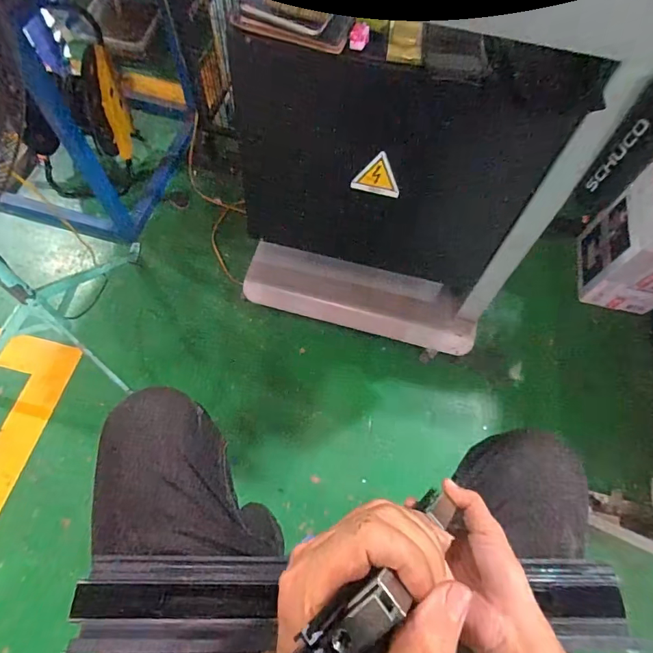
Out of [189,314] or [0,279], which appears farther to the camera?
[189,314]

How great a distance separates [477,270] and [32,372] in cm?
121.1

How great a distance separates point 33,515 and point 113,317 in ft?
1.79

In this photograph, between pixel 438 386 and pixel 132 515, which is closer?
pixel 132 515

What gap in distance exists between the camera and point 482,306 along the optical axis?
1143 mm

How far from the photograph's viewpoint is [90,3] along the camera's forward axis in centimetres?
180.4

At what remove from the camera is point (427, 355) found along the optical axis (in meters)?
1.28

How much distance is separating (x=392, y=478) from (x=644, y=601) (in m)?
0.67

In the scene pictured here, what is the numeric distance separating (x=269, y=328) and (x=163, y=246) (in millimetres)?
465

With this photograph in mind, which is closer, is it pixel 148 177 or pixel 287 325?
pixel 287 325

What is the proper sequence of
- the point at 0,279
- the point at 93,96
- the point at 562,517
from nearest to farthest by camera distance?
1. the point at 562,517
2. the point at 0,279
3. the point at 93,96

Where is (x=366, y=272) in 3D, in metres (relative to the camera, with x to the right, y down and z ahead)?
(0.119, -0.162, 1.305)

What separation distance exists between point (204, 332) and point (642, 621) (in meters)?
1.37

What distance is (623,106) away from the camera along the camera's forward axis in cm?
65.9

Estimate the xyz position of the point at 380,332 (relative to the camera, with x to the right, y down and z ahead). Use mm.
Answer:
(163, 18, 1327)

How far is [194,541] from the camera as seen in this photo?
47.3cm

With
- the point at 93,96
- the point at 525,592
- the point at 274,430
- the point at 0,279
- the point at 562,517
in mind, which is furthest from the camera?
the point at 93,96

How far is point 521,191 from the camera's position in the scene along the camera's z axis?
33.77 inches

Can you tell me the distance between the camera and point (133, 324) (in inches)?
50.36

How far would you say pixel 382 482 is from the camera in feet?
3.92

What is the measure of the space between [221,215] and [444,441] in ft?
3.33

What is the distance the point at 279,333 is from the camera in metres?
1.33

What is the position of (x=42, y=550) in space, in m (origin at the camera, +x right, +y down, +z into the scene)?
(-0.715, 0.564, 1.102)
